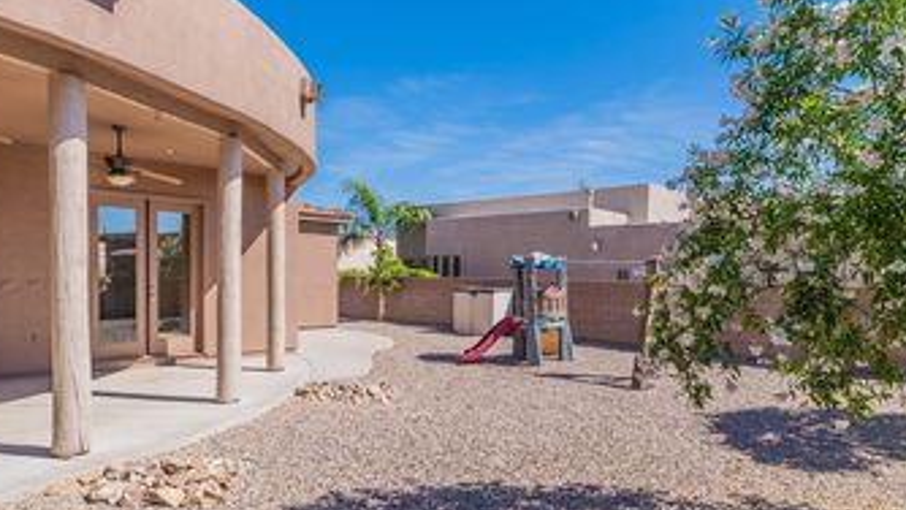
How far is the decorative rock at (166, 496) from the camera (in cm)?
477.3
